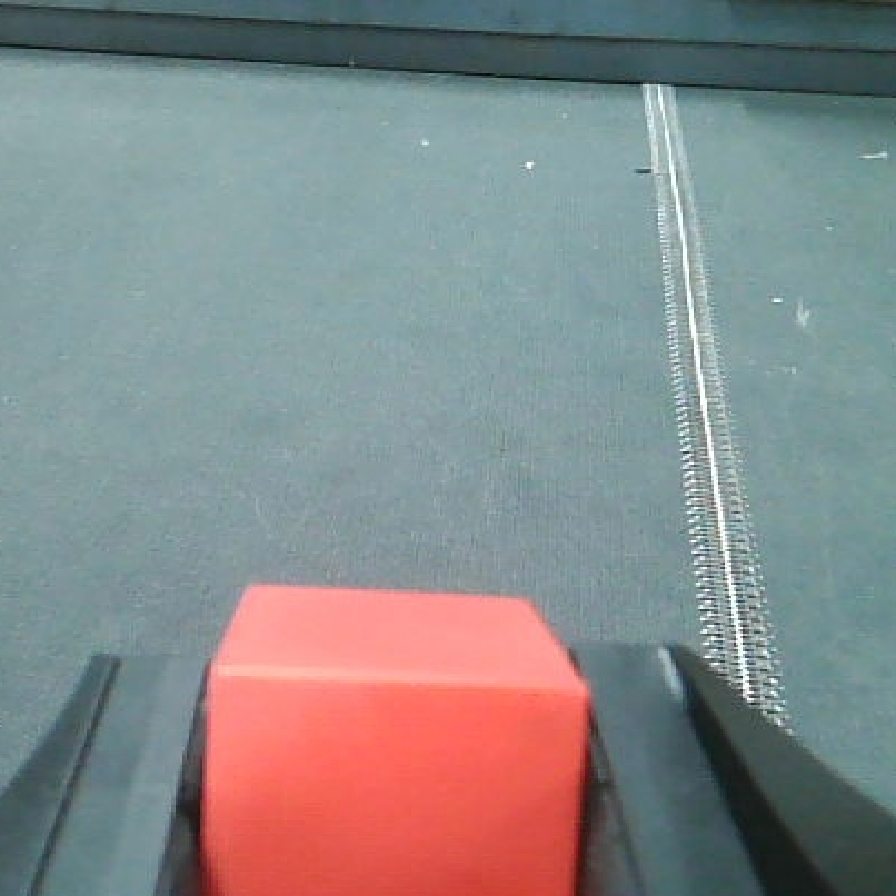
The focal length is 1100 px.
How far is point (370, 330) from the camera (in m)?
0.66
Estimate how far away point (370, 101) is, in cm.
96.9
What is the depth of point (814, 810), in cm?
8.2
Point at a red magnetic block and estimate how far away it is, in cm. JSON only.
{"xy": [392, 768], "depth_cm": 9.3}
